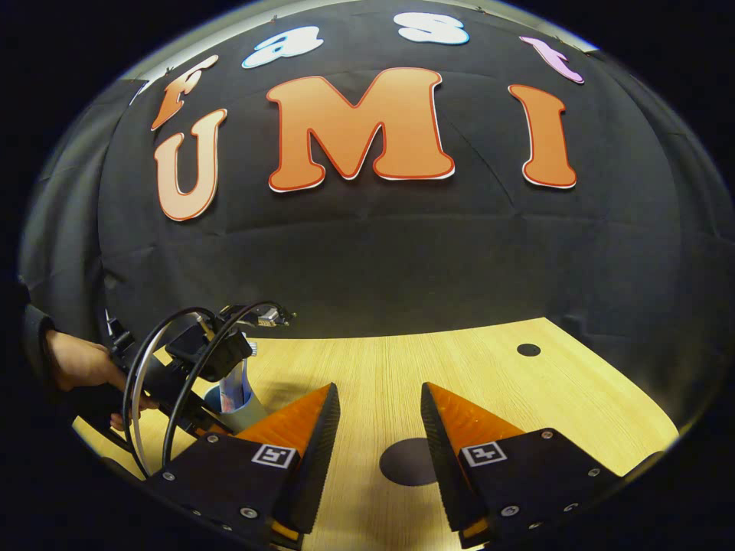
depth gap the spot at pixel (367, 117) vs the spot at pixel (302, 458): 0.30 meters
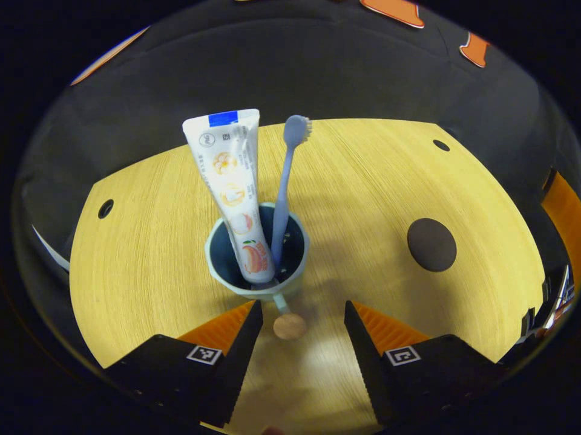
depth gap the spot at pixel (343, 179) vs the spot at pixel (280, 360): 0.15 meters
